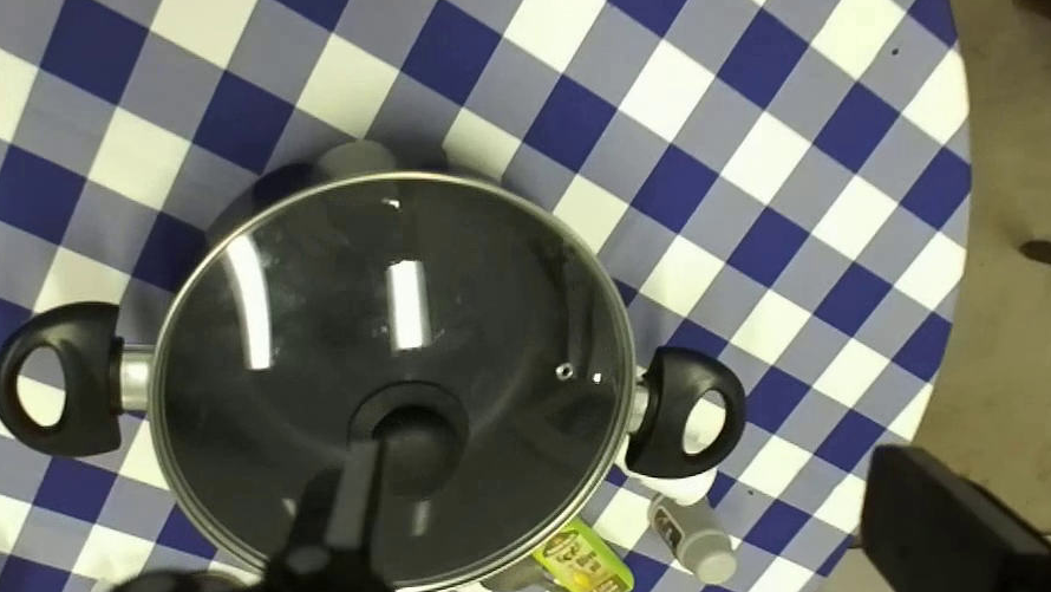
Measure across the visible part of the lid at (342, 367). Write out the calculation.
True size: about 23.9 cm
Endpoints: (161, 333), (625, 421)
Size in pixels = sqrt((625 - 161)^2 + (421 - 333)^2) = 472 px
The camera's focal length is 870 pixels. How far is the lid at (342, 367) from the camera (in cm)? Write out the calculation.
Distance from the camera = focal length * true size / size in pixels = 870 * 23.9 / 472 = 44.1 cm
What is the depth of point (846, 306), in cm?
59.1
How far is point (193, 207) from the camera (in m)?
0.487
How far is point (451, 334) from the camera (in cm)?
42.5
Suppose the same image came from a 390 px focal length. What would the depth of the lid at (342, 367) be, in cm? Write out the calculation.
Distance from the camera = focal length * true size / size in pixels = 390 * 23.9 / 472 = 19.7 cm
